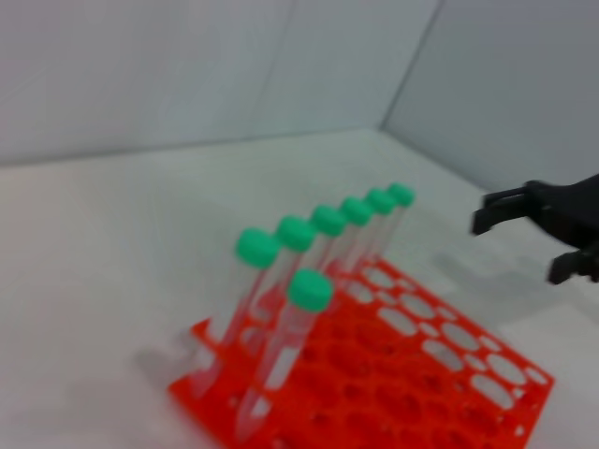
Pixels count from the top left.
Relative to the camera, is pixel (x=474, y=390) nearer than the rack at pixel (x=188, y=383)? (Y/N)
N
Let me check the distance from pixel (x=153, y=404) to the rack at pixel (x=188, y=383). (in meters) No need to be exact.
Somewhere around 0.02 m.
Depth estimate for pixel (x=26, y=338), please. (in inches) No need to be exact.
Pixel (x=26, y=338) sits about 12 in away.
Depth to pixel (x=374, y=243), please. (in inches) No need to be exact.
Around 16 in.
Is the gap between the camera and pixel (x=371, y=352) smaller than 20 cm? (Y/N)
N
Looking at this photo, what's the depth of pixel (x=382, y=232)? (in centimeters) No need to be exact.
The camera is 41 cm from pixel (x=382, y=232).
